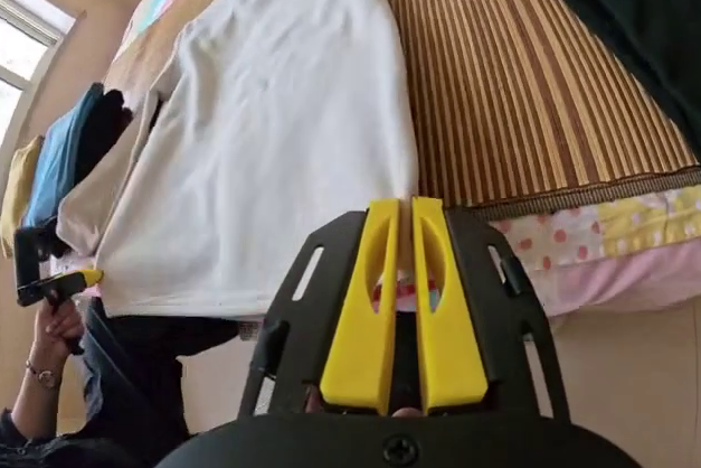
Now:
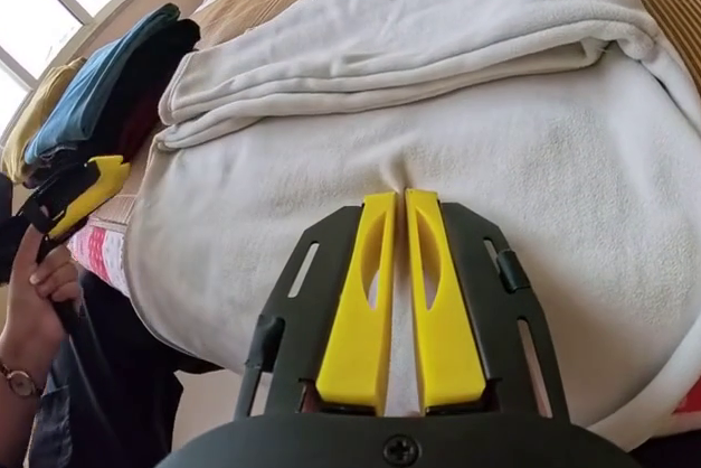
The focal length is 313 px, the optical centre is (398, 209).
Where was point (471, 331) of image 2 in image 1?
moved
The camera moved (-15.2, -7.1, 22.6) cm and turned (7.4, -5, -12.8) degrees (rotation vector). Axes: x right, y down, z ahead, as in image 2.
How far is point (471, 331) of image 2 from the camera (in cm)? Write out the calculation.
Same point in image 1: it moved, so can't triangulate
Depth: about 7.2 cm
